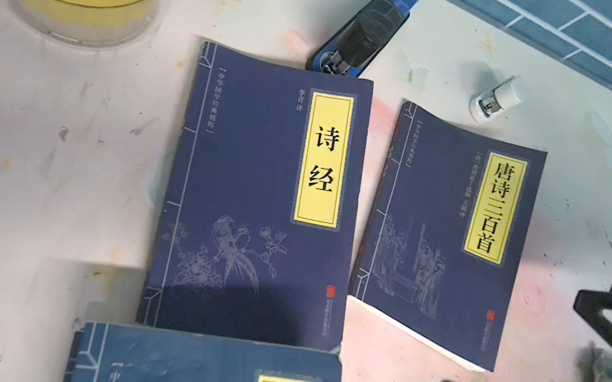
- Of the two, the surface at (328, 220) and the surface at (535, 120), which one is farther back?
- the surface at (535, 120)
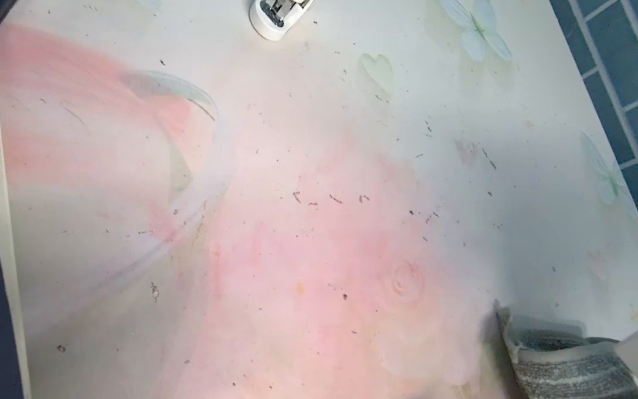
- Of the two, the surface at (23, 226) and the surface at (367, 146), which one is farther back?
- the surface at (367, 146)
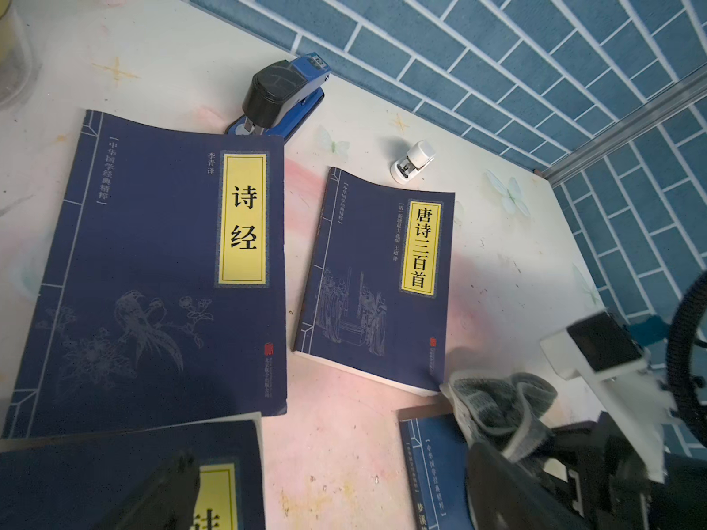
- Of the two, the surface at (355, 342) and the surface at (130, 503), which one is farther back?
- the surface at (355, 342)
